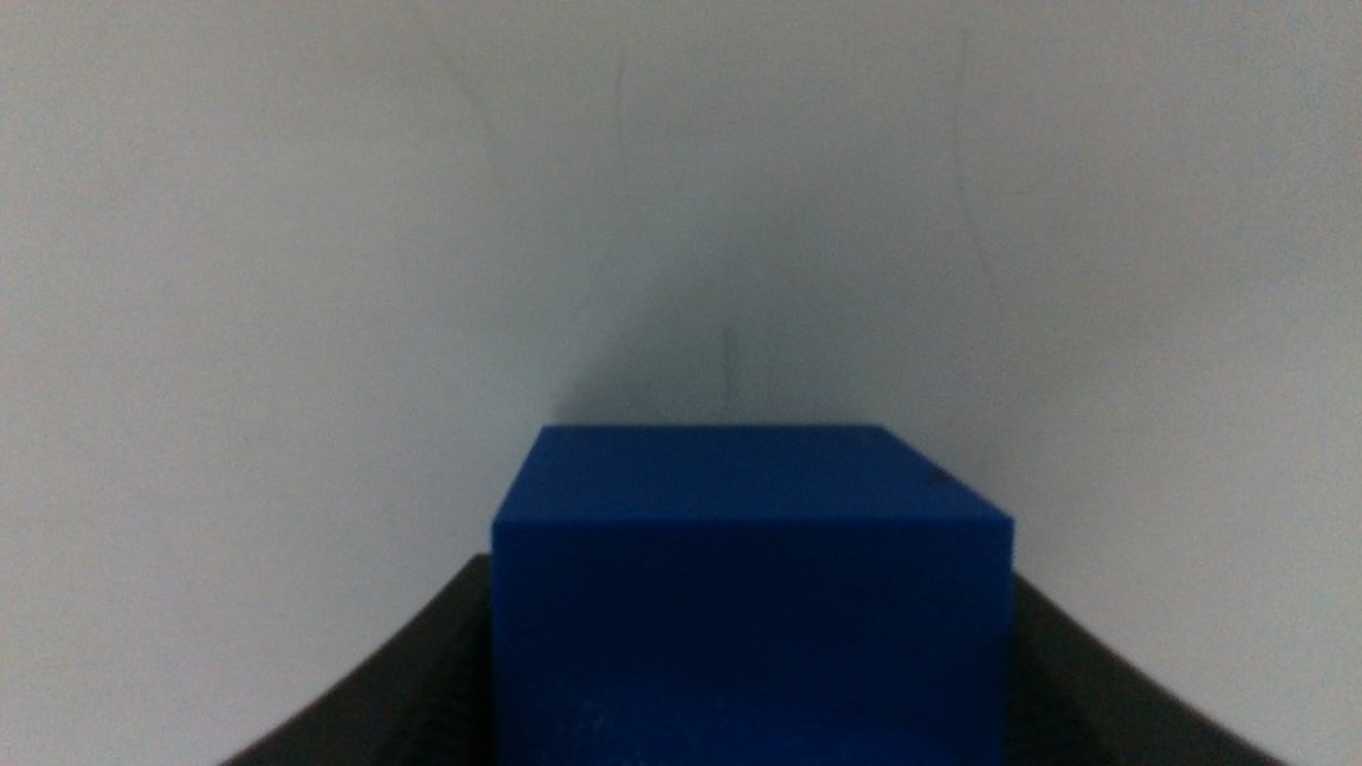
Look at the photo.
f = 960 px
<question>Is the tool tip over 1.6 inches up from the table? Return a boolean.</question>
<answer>false</answer>
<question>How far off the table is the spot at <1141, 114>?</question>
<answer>0.0 inches</answer>
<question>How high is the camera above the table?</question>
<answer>5.6 inches</answer>
